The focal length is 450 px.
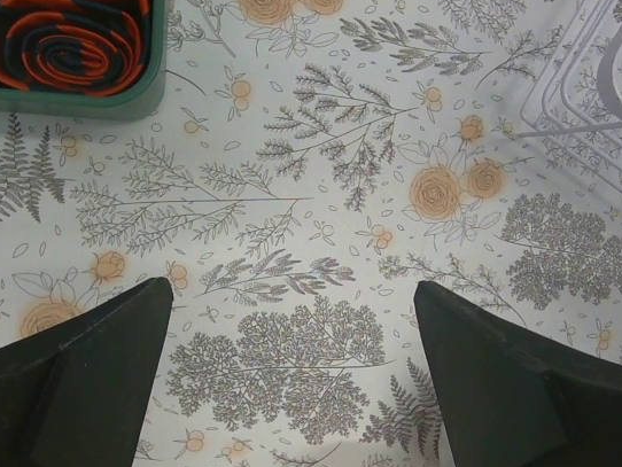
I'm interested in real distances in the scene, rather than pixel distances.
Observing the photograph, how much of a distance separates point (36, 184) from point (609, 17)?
43.9 centimetres

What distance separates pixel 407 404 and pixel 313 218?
0.157 m

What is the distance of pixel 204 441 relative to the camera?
1.017 feet

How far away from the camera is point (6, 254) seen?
280mm

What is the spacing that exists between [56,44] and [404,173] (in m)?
0.234

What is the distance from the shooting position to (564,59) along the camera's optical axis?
1.147 ft

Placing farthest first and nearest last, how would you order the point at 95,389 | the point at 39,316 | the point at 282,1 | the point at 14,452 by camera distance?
the point at 282,1
the point at 39,316
the point at 95,389
the point at 14,452

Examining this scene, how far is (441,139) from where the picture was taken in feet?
1.092

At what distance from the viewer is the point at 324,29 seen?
1.026 feet

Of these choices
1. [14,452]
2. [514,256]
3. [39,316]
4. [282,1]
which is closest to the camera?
[14,452]

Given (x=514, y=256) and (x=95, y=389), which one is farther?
(x=514, y=256)

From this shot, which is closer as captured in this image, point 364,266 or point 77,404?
point 77,404

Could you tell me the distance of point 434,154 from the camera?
33.2 cm

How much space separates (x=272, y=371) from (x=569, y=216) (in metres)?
0.258

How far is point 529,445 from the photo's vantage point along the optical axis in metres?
0.079

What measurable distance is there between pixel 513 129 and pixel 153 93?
0.260 metres

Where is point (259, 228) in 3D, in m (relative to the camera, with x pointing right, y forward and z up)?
(-0.035, 0.311, 0.003)

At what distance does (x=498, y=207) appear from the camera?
0.344 meters

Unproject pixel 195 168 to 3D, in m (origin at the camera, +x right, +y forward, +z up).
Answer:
(-0.078, 0.301, 0.044)

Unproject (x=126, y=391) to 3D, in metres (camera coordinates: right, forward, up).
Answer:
(-0.046, 0.111, -0.040)

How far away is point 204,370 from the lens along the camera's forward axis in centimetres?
30.8

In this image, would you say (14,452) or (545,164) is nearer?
(14,452)

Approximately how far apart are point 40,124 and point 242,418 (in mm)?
238
